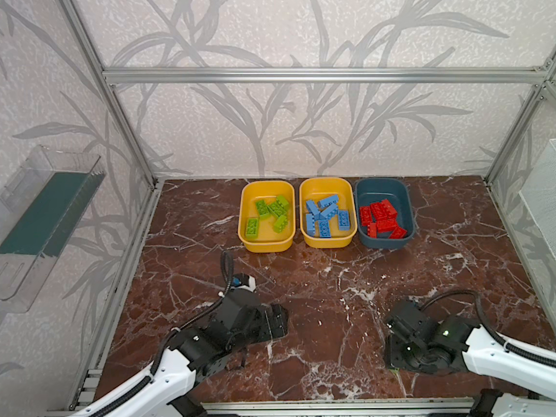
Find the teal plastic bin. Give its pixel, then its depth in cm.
(401, 200), 113.7 cm
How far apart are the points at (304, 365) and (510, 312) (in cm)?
55.2
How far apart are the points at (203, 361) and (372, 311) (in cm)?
49.8
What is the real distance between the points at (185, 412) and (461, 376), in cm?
60.7
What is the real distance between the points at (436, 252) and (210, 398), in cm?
71.1
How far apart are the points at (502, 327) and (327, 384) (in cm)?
47.2
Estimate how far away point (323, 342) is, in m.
0.88
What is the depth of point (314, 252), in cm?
104.6
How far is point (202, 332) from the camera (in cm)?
62.1
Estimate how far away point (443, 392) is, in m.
0.81
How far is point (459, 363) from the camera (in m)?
0.58
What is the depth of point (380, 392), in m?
0.81
